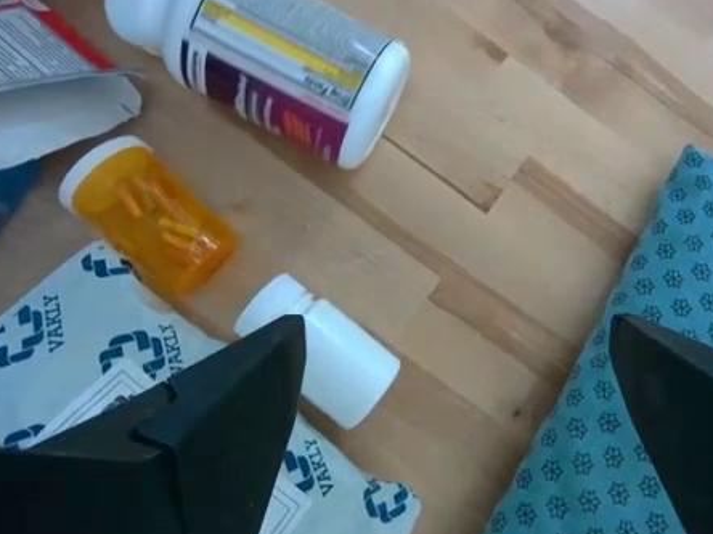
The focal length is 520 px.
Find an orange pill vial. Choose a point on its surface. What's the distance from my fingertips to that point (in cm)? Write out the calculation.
Where the fingertips would meet: at (472, 345), depth ~ 10.9 cm
Orange pill vial: at (150, 201), depth ~ 23.8 cm
Forward = object depth - fingertip depth = 23.8 - 10.9 = 12.9 cm
Right of the fingertips ~ -13.5 cm
Down from the fingertips ~ -4.4 cm
Straight-line distance = sqrt(forward**2 + right**2 + down**2) = sqrt(12.9**2 + (-13.5)**2 + (-4.4)**2) = 19.2 cm
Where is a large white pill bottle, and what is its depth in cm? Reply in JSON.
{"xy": [259, 52], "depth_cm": 21.8}
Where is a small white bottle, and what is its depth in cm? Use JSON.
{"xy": [318, 350], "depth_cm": 22.9}
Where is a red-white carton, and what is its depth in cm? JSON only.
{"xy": [0, 56], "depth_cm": 22.2}
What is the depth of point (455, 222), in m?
0.28
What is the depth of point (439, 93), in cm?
29.4
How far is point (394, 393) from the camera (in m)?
0.27
